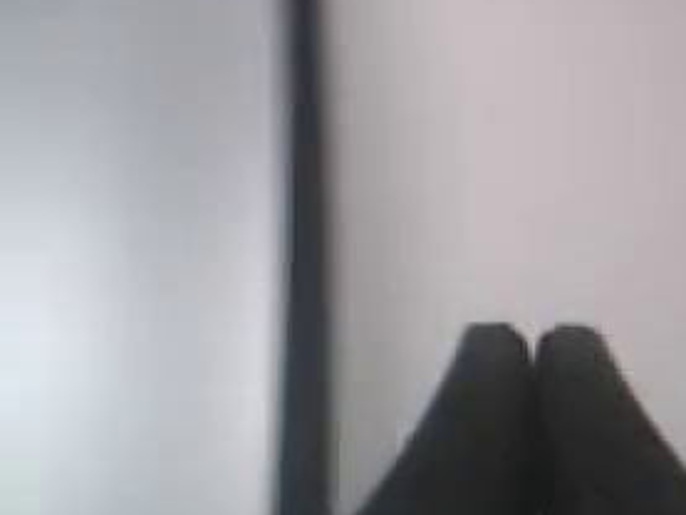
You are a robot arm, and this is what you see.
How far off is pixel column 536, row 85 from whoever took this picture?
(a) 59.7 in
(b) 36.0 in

b

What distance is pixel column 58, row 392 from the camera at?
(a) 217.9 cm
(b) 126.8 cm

b

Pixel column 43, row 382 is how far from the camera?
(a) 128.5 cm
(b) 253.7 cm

a

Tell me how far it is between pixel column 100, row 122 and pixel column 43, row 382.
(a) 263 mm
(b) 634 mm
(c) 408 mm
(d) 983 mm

a

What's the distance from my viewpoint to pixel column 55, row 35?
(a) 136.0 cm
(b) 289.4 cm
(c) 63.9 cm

a

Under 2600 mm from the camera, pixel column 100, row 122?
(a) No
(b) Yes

b

